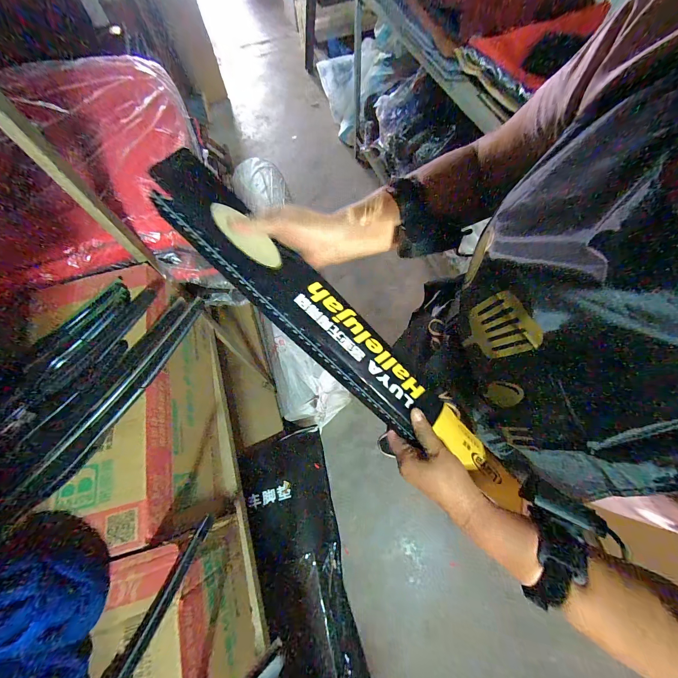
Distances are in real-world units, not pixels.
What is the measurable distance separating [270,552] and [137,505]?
0.692 meters

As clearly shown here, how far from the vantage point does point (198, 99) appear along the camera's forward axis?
5.512 ft

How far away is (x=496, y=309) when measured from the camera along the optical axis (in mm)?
235

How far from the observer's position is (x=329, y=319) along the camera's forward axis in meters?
0.334

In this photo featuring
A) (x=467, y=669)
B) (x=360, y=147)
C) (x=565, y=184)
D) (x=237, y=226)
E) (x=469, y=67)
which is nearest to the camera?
(x=565, y=184)

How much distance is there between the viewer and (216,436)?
0.532 meters

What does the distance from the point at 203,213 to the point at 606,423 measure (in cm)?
39.8

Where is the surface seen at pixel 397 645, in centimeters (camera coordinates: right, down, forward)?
(19.3, 100.8, 95.5)

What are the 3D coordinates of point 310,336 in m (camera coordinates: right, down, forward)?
(-0.032, -0.003, 0.333)

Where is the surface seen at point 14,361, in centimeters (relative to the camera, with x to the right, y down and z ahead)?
(-43.9, 3.0, 39.3)

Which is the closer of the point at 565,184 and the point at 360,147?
the point at 565,184

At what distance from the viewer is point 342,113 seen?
1884 mm

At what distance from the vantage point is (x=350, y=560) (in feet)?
3.268

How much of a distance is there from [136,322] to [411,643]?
128.5cm

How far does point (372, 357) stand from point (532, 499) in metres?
0.219

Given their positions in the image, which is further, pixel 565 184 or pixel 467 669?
pixel 467 669

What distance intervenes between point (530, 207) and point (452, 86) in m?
1.015

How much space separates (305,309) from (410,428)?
0.186 meters

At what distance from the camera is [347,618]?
865mm

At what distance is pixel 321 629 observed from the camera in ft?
2.657

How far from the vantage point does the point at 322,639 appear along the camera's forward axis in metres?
0.802

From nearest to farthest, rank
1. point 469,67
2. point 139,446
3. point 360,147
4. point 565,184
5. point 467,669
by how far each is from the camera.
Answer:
point 565,184
point 139,446
point 469,67
point 467,669
point 360,147

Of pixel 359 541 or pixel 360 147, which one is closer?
pixel 359 541
